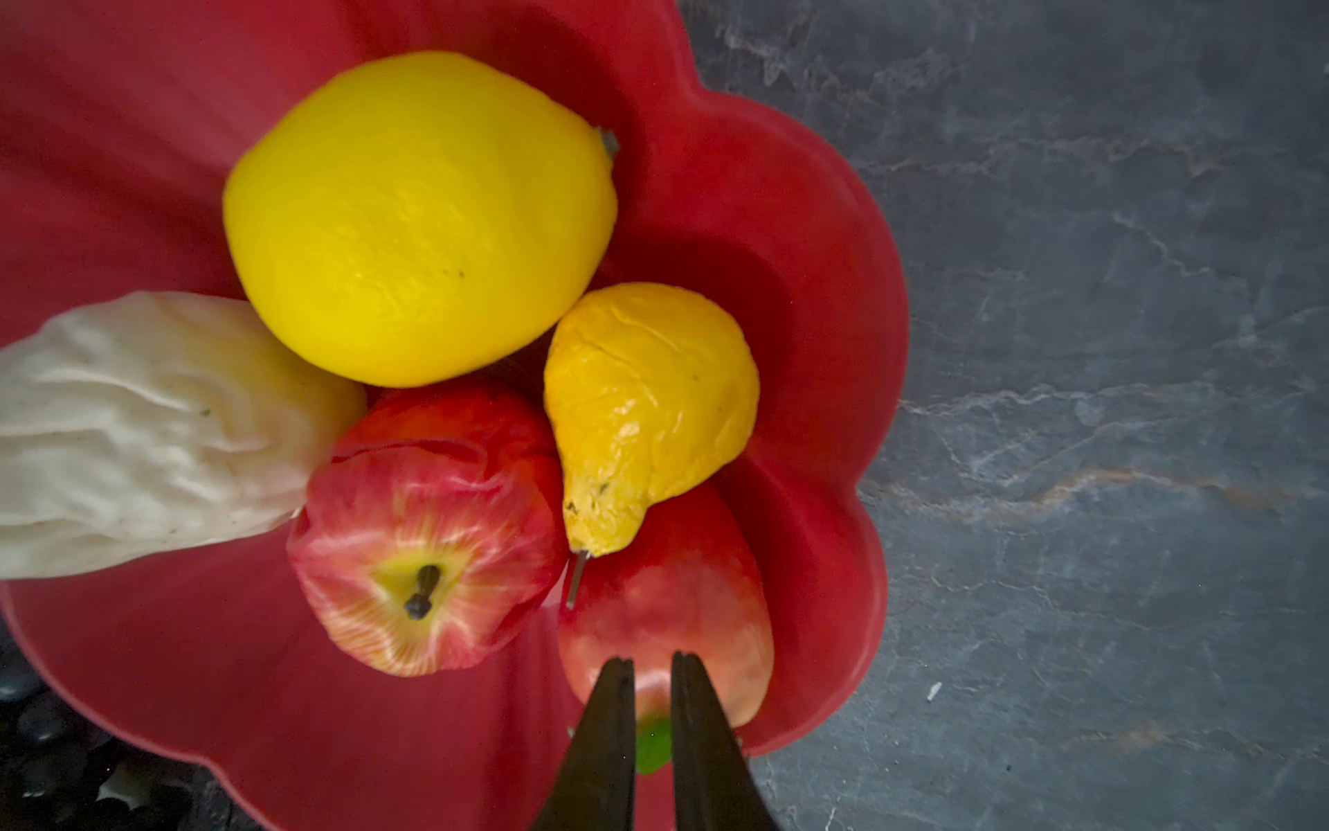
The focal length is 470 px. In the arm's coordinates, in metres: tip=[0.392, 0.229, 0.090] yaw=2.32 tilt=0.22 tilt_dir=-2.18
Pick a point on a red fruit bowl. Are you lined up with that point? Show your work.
Red fruit bowl: pixel (187, 647)
Going straight down, the gripper lands at: (647, 621)
Gap right in the picture ≈ -0.152 m
Gap up in the picture ≈ -0.035 m
Picture right, in the arm's axes = (cos(yaw), sin(yaw)) = (cos(2.32), sin(2.32)) = (-0.681, 0.732)
Picture up, in the arm's axes = (-sin(yaw), cos(yaw)) = (-0.732, -0.681)
Move = gap right * picture right + gap up * picture up = -0.152 * (-0.681, 0.732) + (-0.035) * (-0.732, -0.681) = (0.129, -0.087) m
New position = tip + move = (0.392, 0.229) + (0.129, -0.087) = (0.521, 0.142) m
Distance to move = sqrt(0.129^2 + (-0.087)^2) = 0.156 m
Lined up (within 0.02 m)? 0.156 >= 0.02, so no
